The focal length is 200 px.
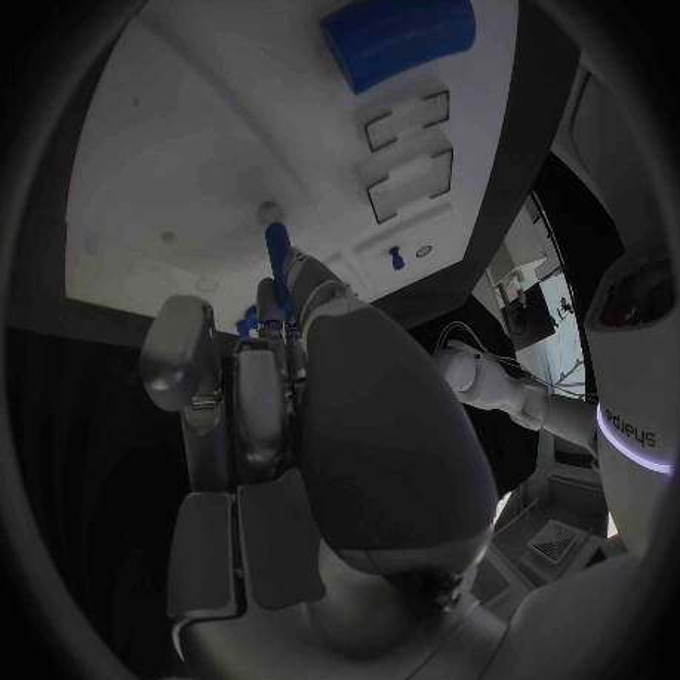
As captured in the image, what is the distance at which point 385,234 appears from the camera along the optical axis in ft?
0.633

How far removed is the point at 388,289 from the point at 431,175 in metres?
0.208

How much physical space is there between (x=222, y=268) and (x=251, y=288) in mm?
51

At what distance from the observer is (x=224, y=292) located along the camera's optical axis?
7.47 inches

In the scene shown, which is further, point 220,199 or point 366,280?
point 366,280

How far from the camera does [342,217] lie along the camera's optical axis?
0.160 meters

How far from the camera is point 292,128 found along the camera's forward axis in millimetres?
85

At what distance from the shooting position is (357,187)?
137 mm

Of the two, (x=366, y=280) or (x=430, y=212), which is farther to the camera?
(x=366, y=280)

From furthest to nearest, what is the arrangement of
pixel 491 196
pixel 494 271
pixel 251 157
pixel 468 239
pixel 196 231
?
1. pixel 494 271
2. pixel 468 239
3. pixel 491 196
4. pixel 196 231
5. pixel 251 157

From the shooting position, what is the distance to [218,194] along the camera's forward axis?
0.092 m

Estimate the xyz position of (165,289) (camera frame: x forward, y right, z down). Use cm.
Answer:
(14.5, -16.8, -3.9)

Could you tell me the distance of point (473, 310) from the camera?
47.41 inches

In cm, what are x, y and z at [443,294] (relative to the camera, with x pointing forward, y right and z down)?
(46.0, 26.2, -9.3)

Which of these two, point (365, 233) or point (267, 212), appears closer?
point (267, 212)

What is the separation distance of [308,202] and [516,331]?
1918 millimetres

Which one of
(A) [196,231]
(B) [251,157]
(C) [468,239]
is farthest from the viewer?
(C) [468,239]

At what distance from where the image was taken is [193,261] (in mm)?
128

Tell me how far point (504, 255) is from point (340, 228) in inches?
62.64

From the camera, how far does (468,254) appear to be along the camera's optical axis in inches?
11.55

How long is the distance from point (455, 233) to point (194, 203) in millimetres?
281

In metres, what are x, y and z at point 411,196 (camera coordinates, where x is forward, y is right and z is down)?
(0.134, 0.055, -0.089)

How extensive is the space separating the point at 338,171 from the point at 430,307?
0.474m
